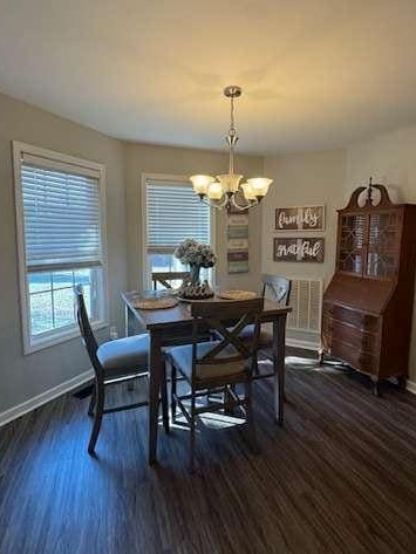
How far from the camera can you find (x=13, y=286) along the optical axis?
2.48m

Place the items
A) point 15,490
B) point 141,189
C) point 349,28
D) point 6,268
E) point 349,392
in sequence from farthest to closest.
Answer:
1. point 141,189
2. point 349,392
3. point 6,268
4. point 15,490
5. point 349,28

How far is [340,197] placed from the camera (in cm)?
367

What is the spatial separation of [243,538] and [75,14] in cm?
265

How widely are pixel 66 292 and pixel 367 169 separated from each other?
341 cm

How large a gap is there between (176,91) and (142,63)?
1.32ft

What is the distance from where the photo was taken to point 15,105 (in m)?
2.37

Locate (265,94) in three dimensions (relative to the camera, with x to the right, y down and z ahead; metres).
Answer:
(0.42, -1.35, 2.20)

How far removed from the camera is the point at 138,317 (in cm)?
215

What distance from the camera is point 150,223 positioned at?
12.1ft

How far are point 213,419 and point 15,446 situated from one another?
1.42 m

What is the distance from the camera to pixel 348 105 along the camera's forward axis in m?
2.40

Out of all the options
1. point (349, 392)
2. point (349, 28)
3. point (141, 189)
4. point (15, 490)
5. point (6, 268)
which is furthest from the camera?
point (141, 189)

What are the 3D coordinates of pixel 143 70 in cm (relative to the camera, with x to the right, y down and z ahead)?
(-41, -132, 191)

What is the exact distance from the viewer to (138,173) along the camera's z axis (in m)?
3.54

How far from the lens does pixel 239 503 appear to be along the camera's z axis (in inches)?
70.0

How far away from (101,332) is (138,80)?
2.42m

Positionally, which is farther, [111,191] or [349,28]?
[111,191]

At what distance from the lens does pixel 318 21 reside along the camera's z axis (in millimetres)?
1425

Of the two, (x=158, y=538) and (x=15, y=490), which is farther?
(x=15, y=490)

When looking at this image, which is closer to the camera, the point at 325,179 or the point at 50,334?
the point at 50,334

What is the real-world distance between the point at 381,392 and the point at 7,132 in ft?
12.7

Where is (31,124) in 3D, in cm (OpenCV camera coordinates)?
(-145, -126, 249)
